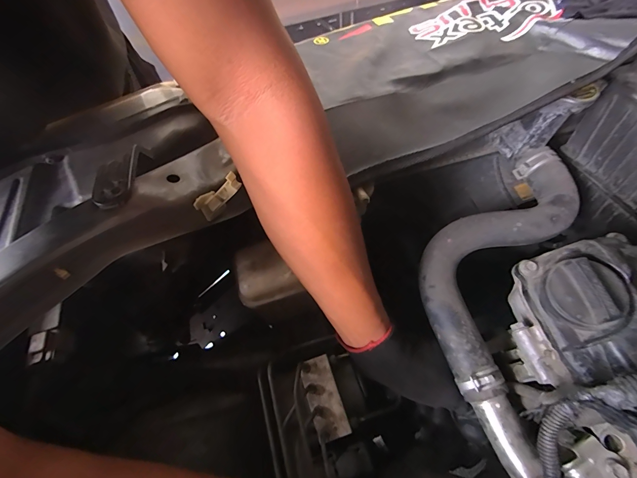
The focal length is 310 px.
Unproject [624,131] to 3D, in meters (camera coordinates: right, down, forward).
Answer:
(0.324, -0.114, 0.330)

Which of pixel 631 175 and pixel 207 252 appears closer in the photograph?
pixel 631 175

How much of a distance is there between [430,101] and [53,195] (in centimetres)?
37.4

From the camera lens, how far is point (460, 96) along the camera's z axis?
0.336 meters

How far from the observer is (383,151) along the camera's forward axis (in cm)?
30.0

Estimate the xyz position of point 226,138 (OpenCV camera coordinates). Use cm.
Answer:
(-6.6, -7.2, 22.4)

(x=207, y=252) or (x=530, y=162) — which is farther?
(x=207, y=252)

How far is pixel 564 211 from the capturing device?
0.338m

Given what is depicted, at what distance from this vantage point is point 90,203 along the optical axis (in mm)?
237

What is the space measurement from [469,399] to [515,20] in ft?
1.476

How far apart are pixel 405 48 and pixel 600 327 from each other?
0.369m

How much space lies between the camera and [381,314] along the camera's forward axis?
28.9 cm

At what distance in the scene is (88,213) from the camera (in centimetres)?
23.2

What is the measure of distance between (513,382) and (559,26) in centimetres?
39.9

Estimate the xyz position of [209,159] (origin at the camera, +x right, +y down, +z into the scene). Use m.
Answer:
(-0.110, -0.080, 0.313)

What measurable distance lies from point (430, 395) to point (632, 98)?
0.364 m

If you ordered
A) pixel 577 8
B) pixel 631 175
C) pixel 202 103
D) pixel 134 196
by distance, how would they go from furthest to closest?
pixel 577 8, pixel 631 175, pixel 134 196, pixel 202 103

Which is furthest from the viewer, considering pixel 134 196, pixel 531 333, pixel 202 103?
pixel 531 333

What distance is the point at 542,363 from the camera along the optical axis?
10.79 inches

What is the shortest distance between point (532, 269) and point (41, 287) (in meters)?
0.388

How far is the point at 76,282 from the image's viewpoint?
0.696 ft

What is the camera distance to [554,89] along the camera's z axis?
1.016 feet

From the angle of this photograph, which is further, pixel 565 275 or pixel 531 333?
pixel 531 333
